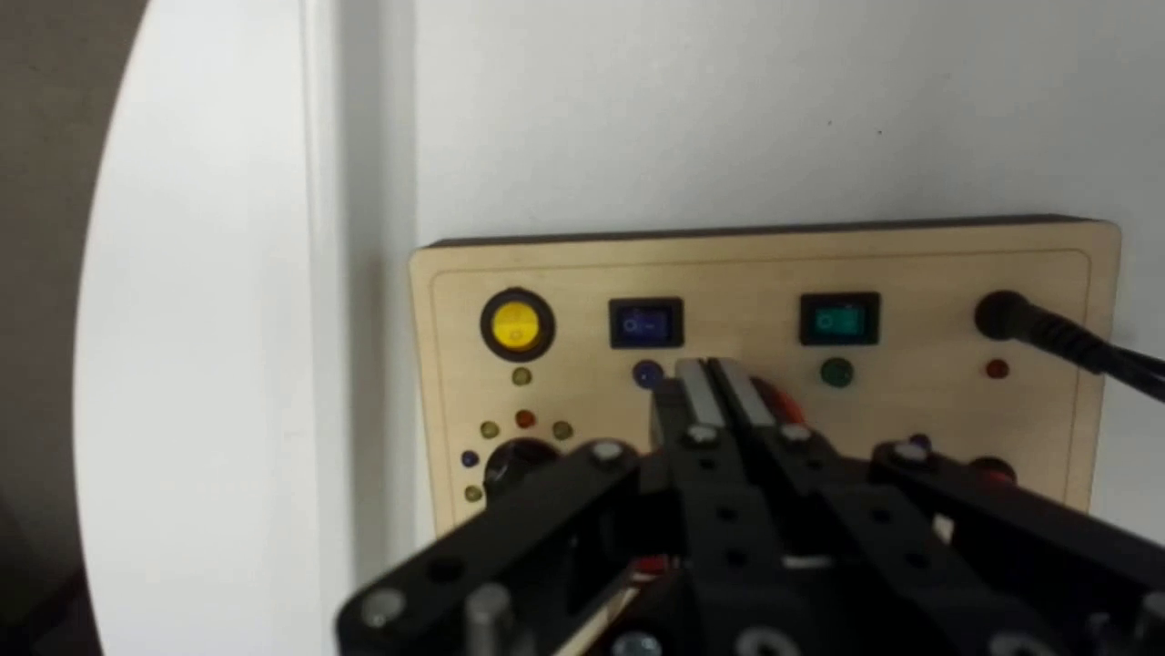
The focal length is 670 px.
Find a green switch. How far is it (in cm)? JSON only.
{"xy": [839, 318], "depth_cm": 18.3}
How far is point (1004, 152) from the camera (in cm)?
19.6
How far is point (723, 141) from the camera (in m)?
0.206
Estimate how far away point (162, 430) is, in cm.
26.4
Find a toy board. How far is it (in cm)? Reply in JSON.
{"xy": [743, 318], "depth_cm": 18.7}
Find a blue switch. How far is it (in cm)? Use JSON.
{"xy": [645, 324], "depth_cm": 19.0}
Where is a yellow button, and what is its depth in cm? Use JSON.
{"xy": [517, 326], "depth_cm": 19.5}
